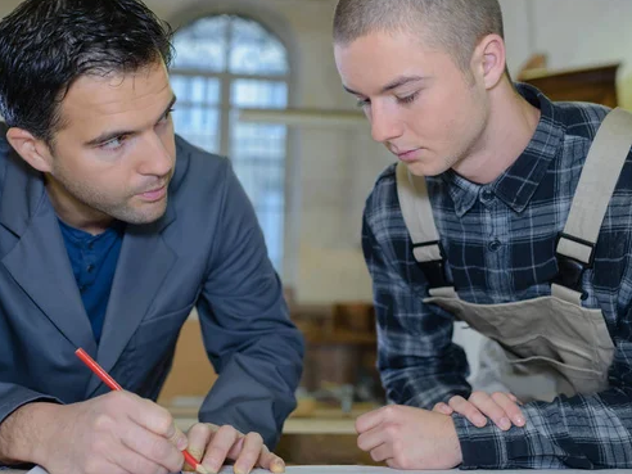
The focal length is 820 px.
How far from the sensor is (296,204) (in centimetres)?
1035

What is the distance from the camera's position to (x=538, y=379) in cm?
203

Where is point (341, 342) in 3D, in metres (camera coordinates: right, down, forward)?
(0.25, 1.06, 8.25)

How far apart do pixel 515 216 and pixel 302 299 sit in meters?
7.75

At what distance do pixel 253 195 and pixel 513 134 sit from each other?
8.77 metres

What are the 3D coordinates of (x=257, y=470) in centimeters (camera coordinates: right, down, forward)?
(-9, 38, 132)

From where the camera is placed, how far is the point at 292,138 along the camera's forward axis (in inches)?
412

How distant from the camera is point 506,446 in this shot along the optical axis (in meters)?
1.42

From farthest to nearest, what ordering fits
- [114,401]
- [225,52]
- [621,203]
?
[225,52], [621,203], [114,401]

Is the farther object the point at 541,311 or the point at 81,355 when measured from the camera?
the point at 541,311

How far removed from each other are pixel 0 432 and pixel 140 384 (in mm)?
534

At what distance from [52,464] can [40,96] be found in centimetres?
78

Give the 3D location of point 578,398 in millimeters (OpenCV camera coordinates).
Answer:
(477, 294, 1495)

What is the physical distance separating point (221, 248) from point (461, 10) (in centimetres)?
75

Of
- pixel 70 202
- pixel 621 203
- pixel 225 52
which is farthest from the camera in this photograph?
pixel 225 52

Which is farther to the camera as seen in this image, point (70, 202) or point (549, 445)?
point (70, 202)

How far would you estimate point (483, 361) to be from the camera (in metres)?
2.33

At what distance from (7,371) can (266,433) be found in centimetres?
61

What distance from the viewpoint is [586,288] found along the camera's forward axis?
162 centimetres

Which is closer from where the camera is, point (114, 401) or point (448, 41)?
point (114, 401)

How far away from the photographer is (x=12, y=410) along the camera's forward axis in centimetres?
140

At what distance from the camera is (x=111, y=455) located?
121 centimetres

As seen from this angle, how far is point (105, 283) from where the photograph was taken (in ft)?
6.10
